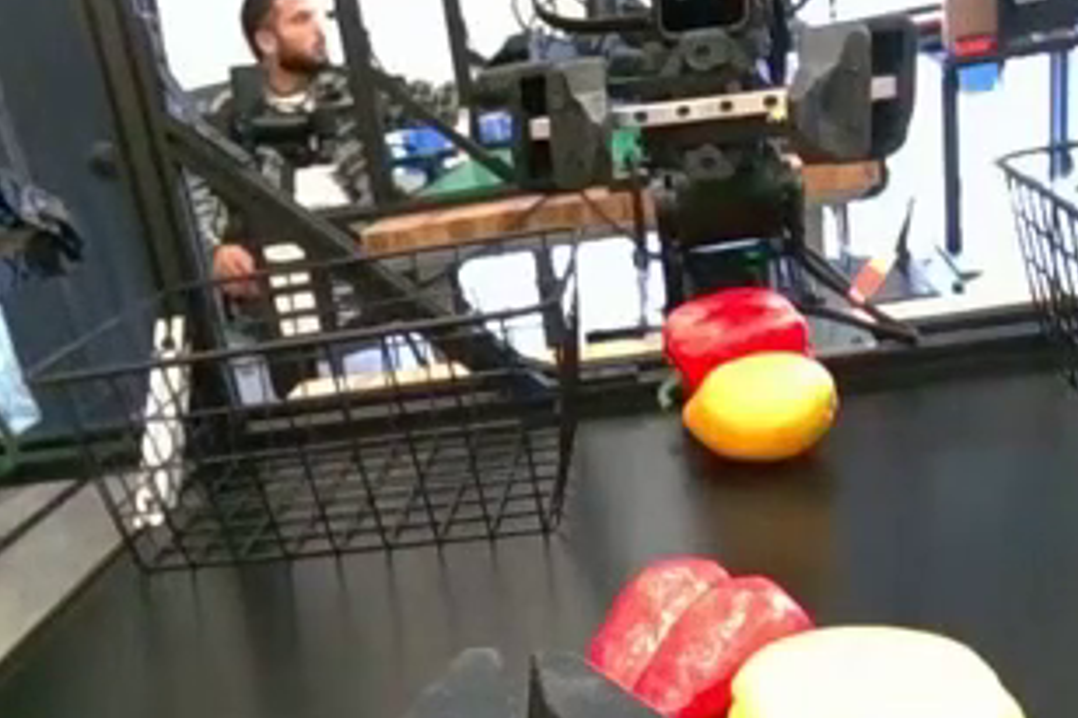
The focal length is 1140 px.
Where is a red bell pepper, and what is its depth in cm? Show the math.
Pixel: (736, 320)
Edge pixels: (666, 353), (796, 311)
Span in pixels = sqrt((796 - 666)^2 + (353 - 311)^2) = 137 px
Real span: about 7.5 cm
Depth = focal length * real span / span in pixels = 1140 * 7.5 / 137 = 62.4 cm
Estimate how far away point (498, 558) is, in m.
0.552
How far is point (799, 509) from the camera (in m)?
0.544
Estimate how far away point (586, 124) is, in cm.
52.6
